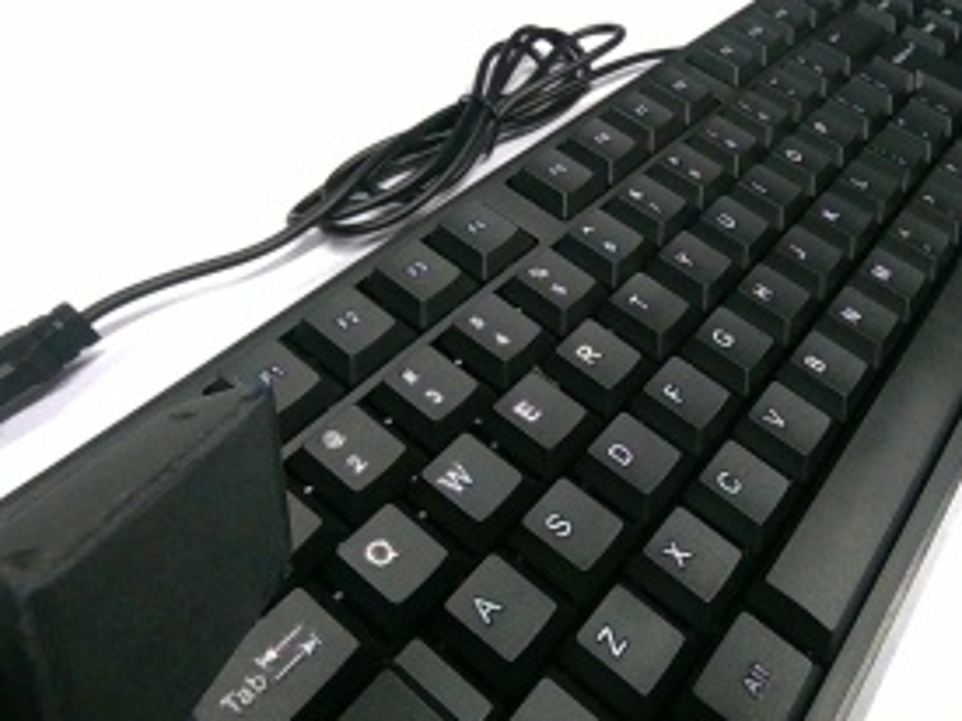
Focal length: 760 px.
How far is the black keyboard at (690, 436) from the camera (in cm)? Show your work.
True span: about 13.7 cm
Opposite edges: (510, 165), (857, 687)
Span in the image = sqrt((857 - 510)^2 + (687 - 165)^2) = 627 px
Distance = focal length * true span / span in the image = 760 * 13.7 / 627 = 16.6 cm
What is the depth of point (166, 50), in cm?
23.4
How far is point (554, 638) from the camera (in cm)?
12.3
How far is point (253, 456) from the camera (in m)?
0.08
